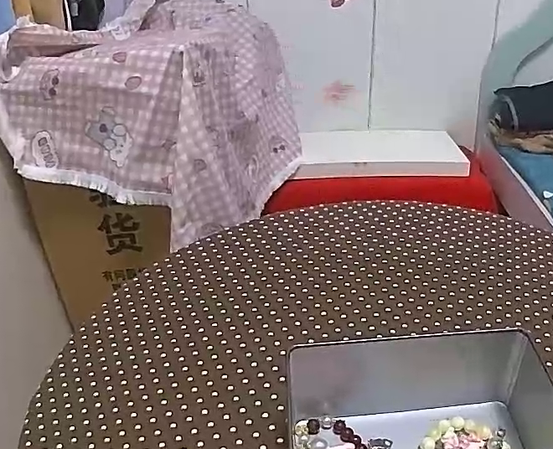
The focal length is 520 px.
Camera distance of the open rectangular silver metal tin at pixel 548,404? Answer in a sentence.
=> Seen from the camera, the open rectangular silver metal tin at pixel 548,404 lies at a depth of 9.4 inches.
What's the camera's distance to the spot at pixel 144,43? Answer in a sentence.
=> From where the picture was taken, the spot at pixel 144,43 is about 40.0 inches away.
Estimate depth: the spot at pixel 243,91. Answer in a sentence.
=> From the viewpoint of this photo, the spot at pixel 243,91 is 50.5 inches away.
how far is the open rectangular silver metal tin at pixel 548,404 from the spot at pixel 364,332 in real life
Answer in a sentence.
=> The actual distance between the spot at pixel 364,332 and the open rectangular silver metal tin at pixel 548,404 is close to 6.7 inches.
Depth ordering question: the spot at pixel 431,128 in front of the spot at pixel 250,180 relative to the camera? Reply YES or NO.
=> NO
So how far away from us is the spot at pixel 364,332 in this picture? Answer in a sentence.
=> Relative to the camera, the spot at pixel 364,332 sits at a depth of 15.4 inches.
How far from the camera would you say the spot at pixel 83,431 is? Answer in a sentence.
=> From where the picture was taken, the spot at pixel 83,431 is about 12.9 inches away.
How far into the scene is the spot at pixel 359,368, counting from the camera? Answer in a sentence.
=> In this image, the depth of the spot at pixel 359,368 is roughly 11.5 inches.
